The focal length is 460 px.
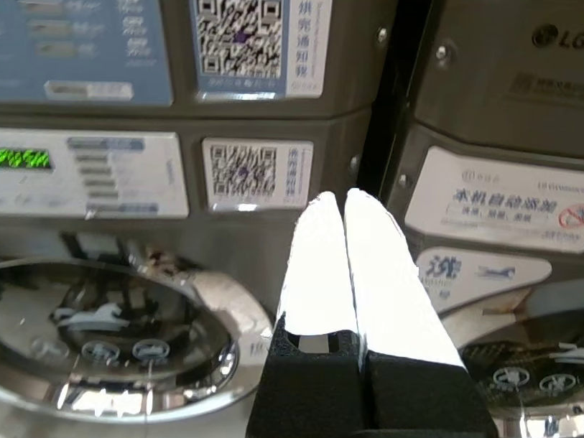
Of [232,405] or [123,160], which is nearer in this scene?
[123,160]

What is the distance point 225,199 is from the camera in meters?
0.470

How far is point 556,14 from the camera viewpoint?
1.011 ft

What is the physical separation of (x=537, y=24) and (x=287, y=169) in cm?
23.2

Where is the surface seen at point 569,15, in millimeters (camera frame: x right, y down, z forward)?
(187, -137, 308)

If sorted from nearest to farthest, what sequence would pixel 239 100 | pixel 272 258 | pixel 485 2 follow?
pixel 485 2 → pixel 239 100 → pixel 272 258

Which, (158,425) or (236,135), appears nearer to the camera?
(236,135)

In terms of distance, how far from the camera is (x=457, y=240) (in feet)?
1.581

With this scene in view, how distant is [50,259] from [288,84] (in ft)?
1.170

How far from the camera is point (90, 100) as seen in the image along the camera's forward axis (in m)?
0.374

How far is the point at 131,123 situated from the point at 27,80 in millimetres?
79

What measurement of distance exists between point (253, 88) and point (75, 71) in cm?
13.3

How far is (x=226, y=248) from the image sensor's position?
0.528m

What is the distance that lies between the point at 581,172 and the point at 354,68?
0.222m

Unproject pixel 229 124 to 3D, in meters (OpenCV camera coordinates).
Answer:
(-0.053, -0.081, 0.403)

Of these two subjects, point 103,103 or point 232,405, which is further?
point 232,405

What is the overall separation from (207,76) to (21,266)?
35.9 centimetres

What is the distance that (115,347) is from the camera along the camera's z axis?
2.291 ft

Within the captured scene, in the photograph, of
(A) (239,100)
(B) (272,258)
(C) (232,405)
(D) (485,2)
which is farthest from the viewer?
(C) (232,405)

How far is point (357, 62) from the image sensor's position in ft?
1.224

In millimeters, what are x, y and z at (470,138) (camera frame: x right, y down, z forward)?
(151, -68, 390)

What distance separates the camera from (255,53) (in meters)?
0.355

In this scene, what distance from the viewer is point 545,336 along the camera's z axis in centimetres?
62.2
